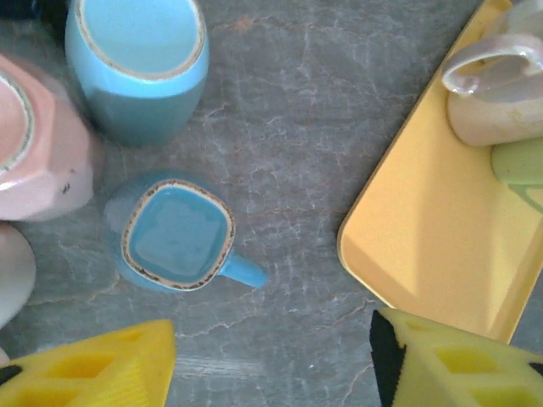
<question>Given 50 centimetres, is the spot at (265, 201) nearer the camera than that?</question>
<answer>yes</answer>
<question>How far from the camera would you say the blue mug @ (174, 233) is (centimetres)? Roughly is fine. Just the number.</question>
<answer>16</answer>
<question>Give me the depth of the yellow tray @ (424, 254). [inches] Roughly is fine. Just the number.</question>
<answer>14</answer>
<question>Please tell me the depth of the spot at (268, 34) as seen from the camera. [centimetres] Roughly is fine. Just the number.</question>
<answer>29</answer>
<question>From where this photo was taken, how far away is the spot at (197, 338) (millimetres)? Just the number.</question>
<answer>265</answer>
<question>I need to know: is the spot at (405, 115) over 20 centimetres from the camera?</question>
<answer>yes</answer>
